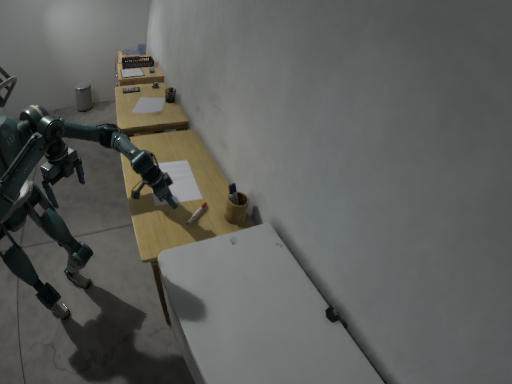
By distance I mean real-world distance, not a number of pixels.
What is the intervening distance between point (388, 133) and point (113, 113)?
351.8cm

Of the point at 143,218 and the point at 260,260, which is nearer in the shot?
the point at 260,260

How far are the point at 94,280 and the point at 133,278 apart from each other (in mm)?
276

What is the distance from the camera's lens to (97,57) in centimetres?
277.3

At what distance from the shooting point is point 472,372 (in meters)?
0.308

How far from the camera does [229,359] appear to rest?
1.716 ft

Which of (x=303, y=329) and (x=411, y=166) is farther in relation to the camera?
(x=303, y=329)

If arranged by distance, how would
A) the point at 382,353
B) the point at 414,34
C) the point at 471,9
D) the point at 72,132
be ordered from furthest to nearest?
1. the point at 72,132
2. the point at 382,353
3. the point at 414,34
4. the point at 471,9

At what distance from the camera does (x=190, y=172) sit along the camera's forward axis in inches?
47.48

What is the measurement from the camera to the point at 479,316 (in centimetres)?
31.7

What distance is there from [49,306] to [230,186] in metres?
1.003

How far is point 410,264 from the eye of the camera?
0.466 meters

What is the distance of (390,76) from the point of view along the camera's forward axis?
1.411 feet

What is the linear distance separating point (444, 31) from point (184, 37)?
1.639 metres

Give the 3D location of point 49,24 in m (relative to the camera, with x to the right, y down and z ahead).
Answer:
(-2.741, -2.223, 2.051)

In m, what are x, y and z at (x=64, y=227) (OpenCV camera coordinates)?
(-0.919, 0.170, 0.974)

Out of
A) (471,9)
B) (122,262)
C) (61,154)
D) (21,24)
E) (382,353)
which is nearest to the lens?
(471,9)

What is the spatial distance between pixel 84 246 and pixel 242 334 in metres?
0.948

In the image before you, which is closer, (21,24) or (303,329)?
(303,329)

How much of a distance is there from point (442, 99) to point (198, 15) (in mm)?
1399

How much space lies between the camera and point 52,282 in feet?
4.070

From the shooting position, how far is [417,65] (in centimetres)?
37.2

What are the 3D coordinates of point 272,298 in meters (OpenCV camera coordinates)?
(0.047, 0.302, 0.679)
